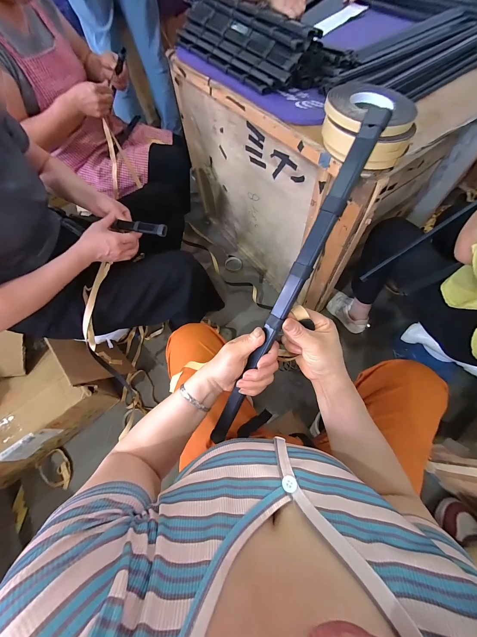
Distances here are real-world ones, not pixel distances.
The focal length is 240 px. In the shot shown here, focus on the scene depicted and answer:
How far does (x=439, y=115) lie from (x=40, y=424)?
130.9 cm

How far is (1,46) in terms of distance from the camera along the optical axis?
0.615 meters

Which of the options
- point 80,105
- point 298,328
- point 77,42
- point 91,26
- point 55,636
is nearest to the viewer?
point 55,636

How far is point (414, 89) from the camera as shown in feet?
1.780

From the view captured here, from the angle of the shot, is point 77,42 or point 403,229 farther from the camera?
point 77,42

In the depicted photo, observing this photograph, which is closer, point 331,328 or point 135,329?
point 331,328

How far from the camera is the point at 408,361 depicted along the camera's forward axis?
492 mm

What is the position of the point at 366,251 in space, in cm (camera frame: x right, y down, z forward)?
(43.6, -22.8, 81.6)

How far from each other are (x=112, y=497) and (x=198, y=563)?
0.330 ft

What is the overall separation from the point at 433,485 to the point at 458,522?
0.097 meters

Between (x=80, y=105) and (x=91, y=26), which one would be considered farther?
(x=91, y=26)

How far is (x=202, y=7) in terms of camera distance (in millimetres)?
676

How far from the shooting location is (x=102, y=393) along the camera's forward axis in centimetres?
81.1

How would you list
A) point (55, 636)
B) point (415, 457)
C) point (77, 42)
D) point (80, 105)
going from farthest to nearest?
point (77, 42) → point (80, 105) → point (415, 457) → point (55, 636)

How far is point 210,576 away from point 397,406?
44.7 cm

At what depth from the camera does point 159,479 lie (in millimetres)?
337

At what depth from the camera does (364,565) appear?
0.182 m

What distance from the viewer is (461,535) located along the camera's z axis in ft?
2.160

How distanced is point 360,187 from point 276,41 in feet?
1.303

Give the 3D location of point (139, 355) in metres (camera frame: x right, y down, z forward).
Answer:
(-0.416, 0.156, 1.004)

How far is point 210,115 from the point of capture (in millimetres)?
782

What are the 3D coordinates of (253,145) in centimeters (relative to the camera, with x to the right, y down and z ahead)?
(4.3, -50.4, 69.6)

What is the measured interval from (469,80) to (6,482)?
1807 millimetres
